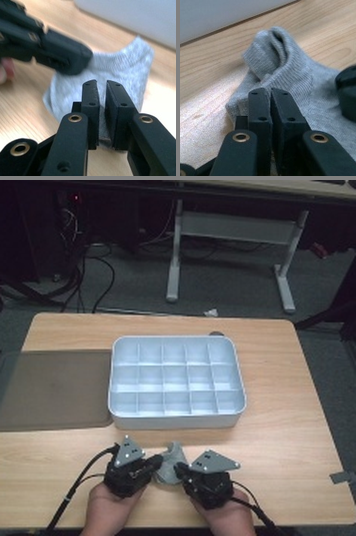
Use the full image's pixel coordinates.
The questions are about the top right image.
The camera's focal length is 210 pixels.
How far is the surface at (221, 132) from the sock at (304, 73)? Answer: about 5.7 centimeters
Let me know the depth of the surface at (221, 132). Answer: about 11.5 centimeters
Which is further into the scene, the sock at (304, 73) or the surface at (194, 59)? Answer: the surface at (194, 59)
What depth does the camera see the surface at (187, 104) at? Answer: about 11.9 centimeters
